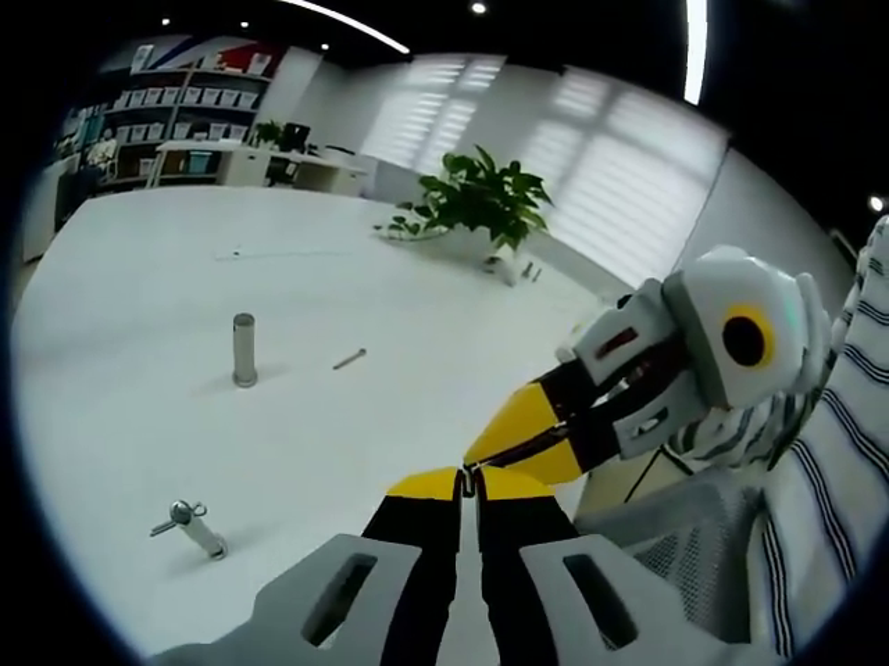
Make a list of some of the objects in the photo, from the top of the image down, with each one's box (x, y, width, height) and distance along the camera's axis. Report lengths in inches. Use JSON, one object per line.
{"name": "green potted plant", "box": [254, 121, 29, 26], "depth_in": 75.3}
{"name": "white window blind", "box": [550, 135, 158, 152], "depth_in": 75.3}
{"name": "white desk", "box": [146, 140, 221, 56], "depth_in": 65.1}
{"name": "green potted plant", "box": [386, 146, 165, 118], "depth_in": 30.6}

